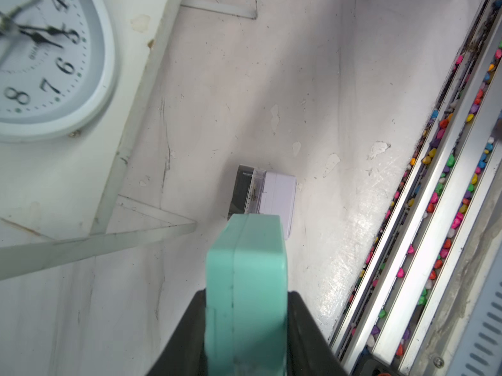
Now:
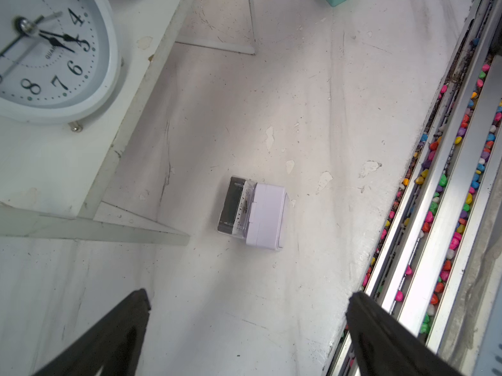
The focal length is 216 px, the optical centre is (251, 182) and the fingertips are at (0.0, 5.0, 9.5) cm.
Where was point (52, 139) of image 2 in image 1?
[48, 150]
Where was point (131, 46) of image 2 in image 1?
[124, 27]
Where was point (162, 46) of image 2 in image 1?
[162, 27]
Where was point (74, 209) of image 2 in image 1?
[85, 225]
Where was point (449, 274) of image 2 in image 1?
[448, 252]
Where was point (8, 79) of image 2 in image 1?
out of view
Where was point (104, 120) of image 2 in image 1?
[104, 121]
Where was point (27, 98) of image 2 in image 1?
[15, 110]
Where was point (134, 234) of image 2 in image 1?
[145, 236]
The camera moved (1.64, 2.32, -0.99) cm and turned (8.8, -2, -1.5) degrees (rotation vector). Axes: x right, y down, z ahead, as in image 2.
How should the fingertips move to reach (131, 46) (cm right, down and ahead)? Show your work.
Same point in image 1: (124, 27)
Lens distortion: small
Corrected for the turn = (124, 27) rotated by (-8.8, 2, 1.5) degrees = (148, 72)
Shift in y = 72 - 46 = 26 px
Pixels from centre = 72 - 182 = -110 px
Depth = (focal length * move down - pixels from centre * move ahead) / shift = (216 * 2.32 - (-110) * (-0.99)) / 26 = (501.12 - 108.9) / 26 = 392.22 / 26 = 15.1 cm
Right of the camera ~ -8.4 cm
Down from the camera ~ -9.0 cm
Offset = (right, down, depth) - fingertips = (-8.4, -9.0, 15.1) - (0.0, 5.0, 9.5) = (-8.4, -14.0, 5.6) cm
Between the fingers? no
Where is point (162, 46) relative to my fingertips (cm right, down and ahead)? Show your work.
Same point in image 1: (162, 27)
Lens distortion: small
Corrected for the turn = (162, 27) rotated by (-8.8, 2, 1.5) degrees = (181, 72)
Shift in y = 72 - 46 = 26 px
Pixels from centre = 72 - 182 = -110 px
Depth = (focal length * move down - pixels from centre * move ahead) / shift = (216 * 2.32 - (-110) * (-0.99)) / 26 = (501.12 - 108.9) / 26 = 392.22 / 26 = 15.1 cm
Right of the camera ~ -6.2 cm
Down from the camera ~ -9.0 cm
Offset = (right, down, depth) - fingertips = (-6.2, -9.0, 15.1) - (0.0, 5.0, 9.5) = (-6.2, -14.0, 5.6) cm
Between the fingers? no
